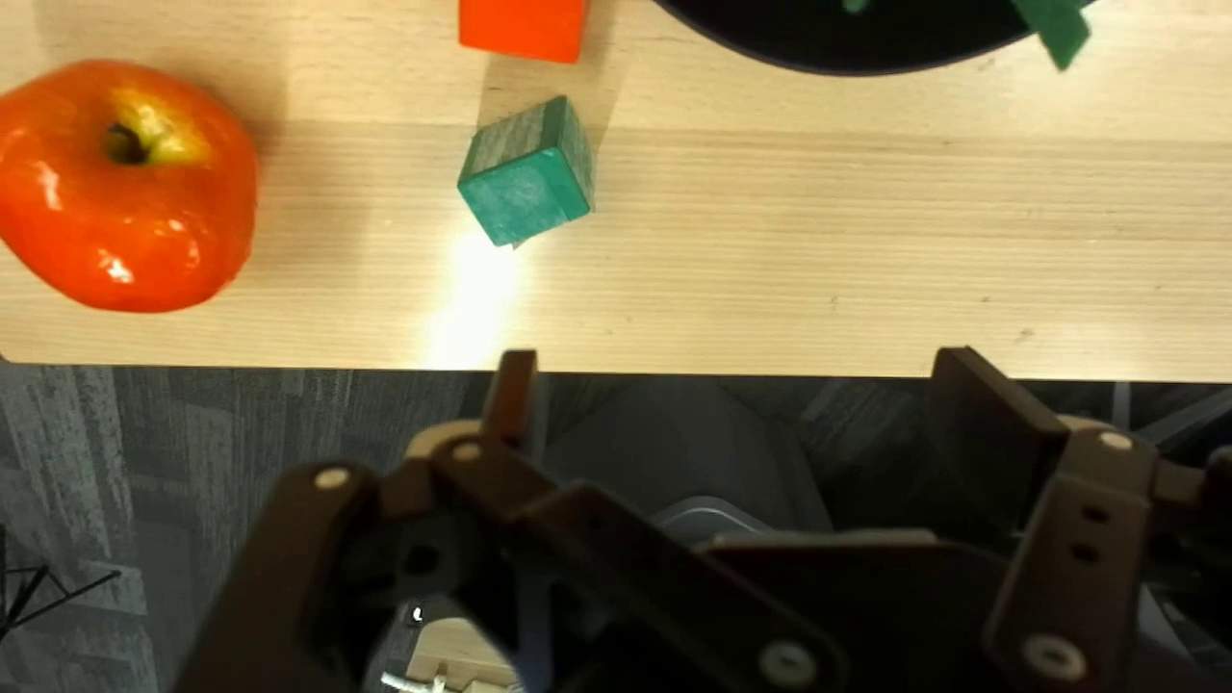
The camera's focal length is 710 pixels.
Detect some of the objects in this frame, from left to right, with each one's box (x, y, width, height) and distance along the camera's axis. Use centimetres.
red apple: [0, 61, 257, 251], 20.4 cm
green cube: [458, 96, 135, 149], 22.2 cm

